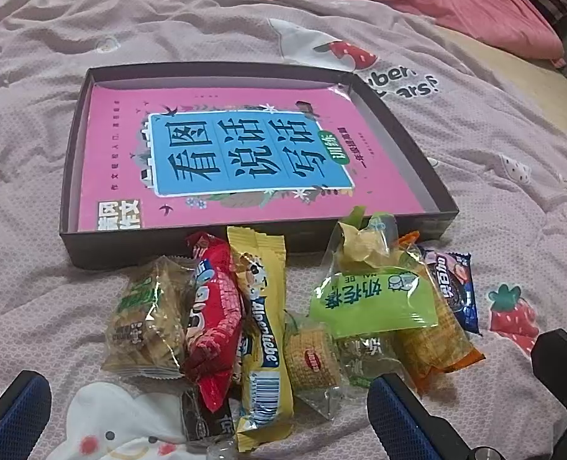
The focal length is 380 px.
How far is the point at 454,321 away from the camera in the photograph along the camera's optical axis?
8.42 inches

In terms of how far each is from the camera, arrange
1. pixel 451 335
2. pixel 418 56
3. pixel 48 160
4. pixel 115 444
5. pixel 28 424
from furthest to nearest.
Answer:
pixel 418 56, pixel 48 160, pixel 451 335, pixel 115 444, pixel 28 424

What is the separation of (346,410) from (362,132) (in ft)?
0.93

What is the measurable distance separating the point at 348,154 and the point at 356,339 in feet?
0.67

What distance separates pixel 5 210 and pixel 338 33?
20.54 inches

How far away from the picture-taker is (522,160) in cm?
43.6

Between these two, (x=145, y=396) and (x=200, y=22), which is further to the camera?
(x=200, y=22)

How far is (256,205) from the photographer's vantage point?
288mm

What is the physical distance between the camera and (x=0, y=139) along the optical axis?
0.26m

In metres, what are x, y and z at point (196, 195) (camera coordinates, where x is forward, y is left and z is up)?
(0.281, 0.064, 0.026)

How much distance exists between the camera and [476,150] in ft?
1.31

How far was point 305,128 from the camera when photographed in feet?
1.23

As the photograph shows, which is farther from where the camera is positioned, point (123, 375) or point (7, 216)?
point (7, 216)

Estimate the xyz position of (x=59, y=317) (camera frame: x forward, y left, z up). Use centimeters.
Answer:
(19.0, 12.8, -5.0)

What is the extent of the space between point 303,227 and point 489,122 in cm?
37.5

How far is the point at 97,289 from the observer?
0.21m

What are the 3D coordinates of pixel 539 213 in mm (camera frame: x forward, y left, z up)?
(370, -299, 26)

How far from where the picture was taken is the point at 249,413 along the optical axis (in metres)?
0.17

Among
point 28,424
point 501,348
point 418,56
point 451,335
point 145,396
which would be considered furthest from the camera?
point 418,56

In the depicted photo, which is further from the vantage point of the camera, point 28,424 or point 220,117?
point 220,117

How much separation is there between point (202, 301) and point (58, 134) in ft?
0.75

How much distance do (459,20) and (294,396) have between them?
1.13 metres

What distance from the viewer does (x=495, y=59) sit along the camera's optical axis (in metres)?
0.85
